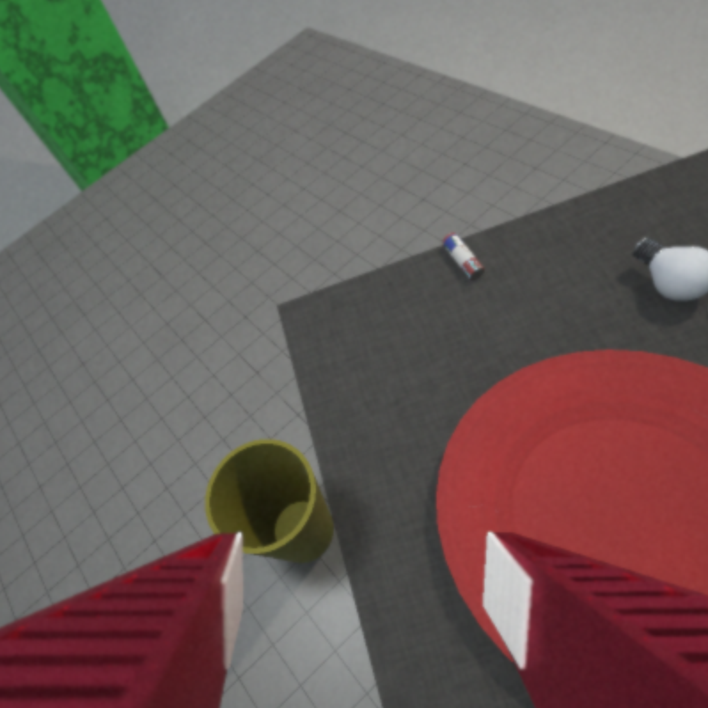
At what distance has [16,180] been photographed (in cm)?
195.5

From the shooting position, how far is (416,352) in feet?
1.352

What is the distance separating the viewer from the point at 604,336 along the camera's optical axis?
1.283ft

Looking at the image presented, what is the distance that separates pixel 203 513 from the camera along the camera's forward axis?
36.5 centimetres

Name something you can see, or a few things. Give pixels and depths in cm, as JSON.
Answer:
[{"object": "plate", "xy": [634, 478], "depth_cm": 32.7}, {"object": "battery", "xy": [464, 256], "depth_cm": 44.1}, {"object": "cup", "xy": [270, 503], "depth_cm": 33.4}, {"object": "bulb", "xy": [678, 268], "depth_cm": 37.2}]

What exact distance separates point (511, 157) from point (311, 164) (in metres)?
0.217

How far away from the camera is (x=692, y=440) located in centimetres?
33.3

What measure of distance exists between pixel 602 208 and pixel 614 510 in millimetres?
275

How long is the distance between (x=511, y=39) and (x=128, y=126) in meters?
1.337

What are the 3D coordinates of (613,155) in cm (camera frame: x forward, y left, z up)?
(49.3, -24.2, 18.5)

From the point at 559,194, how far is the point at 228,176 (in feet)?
1.212

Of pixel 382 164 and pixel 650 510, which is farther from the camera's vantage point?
pixel 382 164

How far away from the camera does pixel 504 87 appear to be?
5.399 feet

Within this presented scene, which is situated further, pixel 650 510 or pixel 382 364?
pixel 382 364

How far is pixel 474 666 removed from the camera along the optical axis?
0.284m

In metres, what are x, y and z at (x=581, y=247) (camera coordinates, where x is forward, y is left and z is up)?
(0.441, -0.194, 0.090)

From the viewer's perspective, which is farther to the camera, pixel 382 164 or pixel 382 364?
pixel 382 164

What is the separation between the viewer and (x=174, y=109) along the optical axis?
6.540 feet
